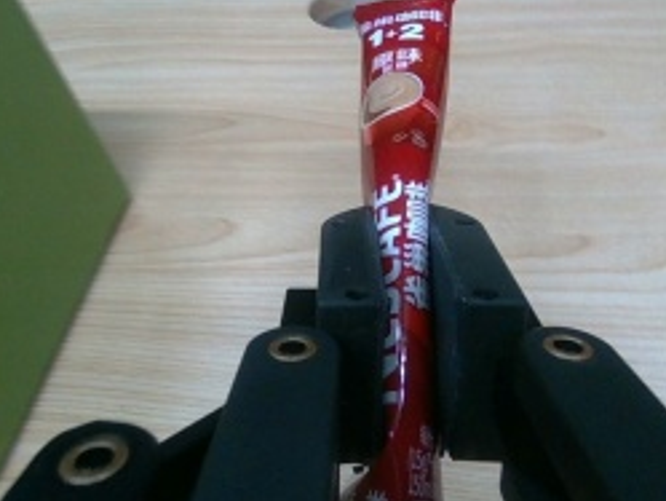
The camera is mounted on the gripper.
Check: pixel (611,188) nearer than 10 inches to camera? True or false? True.
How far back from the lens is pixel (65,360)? Approx. 204 millimetres.
